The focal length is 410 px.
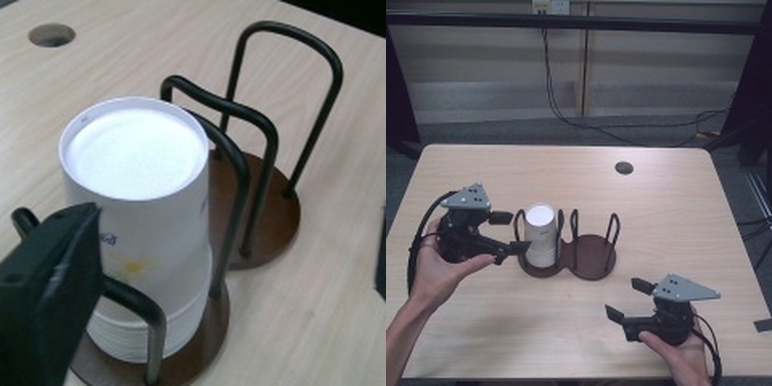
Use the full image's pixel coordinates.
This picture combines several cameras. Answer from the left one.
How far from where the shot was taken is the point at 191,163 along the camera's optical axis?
149 mm

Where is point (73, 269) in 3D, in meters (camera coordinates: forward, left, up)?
(0.080, 0.023, -0.015)

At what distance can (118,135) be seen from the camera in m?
0.16

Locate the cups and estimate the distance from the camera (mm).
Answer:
[137, 191], 140 mm

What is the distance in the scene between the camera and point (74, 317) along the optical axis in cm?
8.1

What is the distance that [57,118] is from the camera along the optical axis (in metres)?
0.37

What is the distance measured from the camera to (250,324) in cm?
25.8

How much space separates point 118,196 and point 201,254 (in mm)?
60

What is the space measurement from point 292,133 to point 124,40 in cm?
21.6

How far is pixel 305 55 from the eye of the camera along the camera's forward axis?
18.36 inches

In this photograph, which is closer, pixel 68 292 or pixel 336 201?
pixel 68 292

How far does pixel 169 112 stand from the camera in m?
0.17

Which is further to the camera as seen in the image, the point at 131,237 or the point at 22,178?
the point at 22,178

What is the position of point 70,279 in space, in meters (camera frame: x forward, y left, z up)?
(0.079, 0.024, -0.017)

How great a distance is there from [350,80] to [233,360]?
332mm

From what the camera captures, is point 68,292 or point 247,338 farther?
point 247,338

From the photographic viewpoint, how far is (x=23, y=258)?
0.07 m

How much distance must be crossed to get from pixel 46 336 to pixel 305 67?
44.1cm
